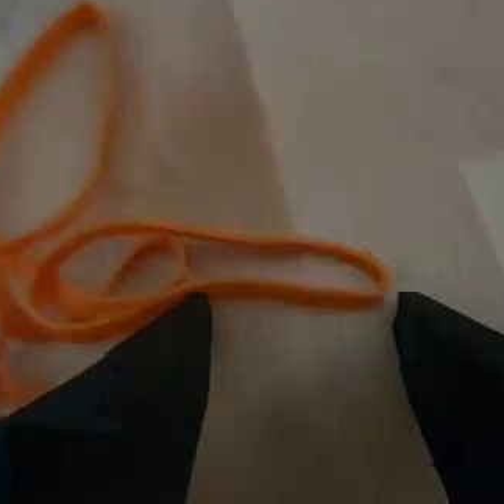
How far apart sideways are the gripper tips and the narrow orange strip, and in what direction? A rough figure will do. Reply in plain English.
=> 47 mm to the left to line up with the narrow orange strip.
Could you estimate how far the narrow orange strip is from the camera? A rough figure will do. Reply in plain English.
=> Estimated at 113 mm.
